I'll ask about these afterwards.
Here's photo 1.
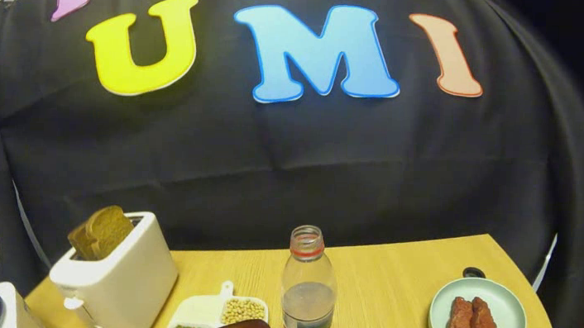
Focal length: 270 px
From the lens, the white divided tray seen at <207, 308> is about 364 millimeters away.
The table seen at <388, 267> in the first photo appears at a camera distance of 469 millimeters.
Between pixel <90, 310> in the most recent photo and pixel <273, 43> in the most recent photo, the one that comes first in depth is pixel <90, 310> in the most recent photo.
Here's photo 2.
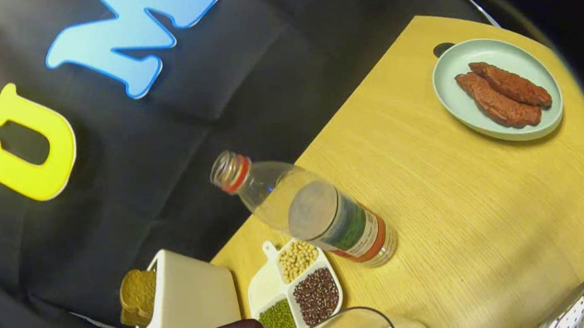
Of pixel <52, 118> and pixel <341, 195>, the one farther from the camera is pixel <52, 118>.
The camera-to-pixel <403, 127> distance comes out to 374 millimeters.
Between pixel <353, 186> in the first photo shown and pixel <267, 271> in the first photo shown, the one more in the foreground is pixel <267, 271> in the first photo shown.
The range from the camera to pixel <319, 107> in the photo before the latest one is 591 millimeters.
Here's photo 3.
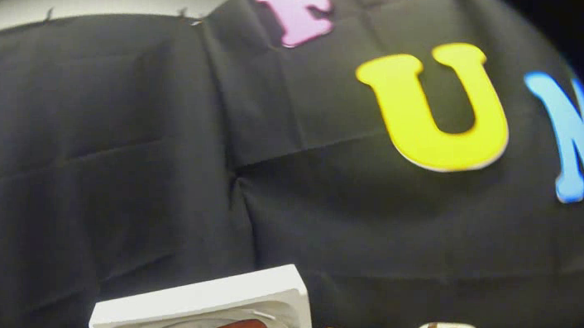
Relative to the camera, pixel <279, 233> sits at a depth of 737 millimeters.
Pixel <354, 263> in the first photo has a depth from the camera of 494 millimeters.
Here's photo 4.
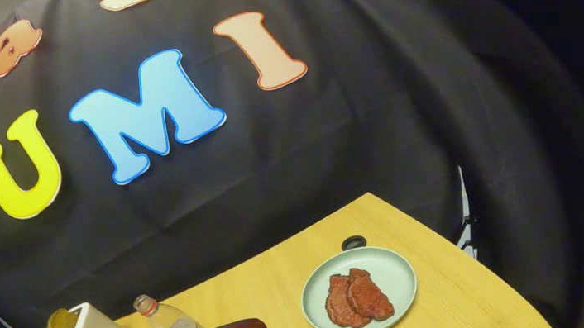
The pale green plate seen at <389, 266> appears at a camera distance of 422 millimeters.
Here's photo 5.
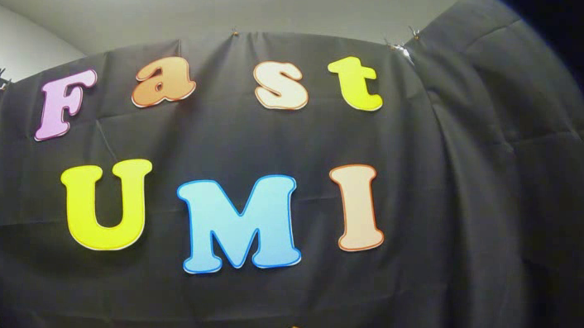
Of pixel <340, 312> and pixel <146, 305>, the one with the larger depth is pixel <340, 312>.
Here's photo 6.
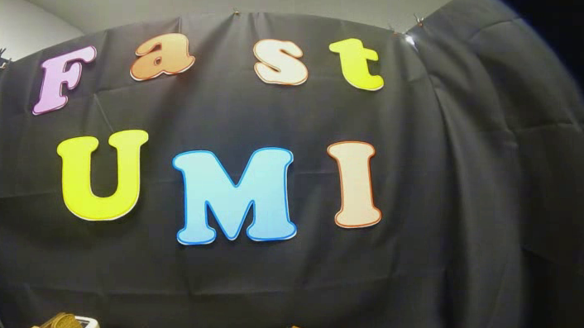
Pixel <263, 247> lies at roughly 720 millimeters from the camera.
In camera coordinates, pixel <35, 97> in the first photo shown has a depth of 489 millimeters.
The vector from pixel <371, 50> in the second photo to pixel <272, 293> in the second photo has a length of 593 millimeters.
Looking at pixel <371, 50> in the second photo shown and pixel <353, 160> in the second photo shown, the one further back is pixel <371, 50> in the second photo shown.
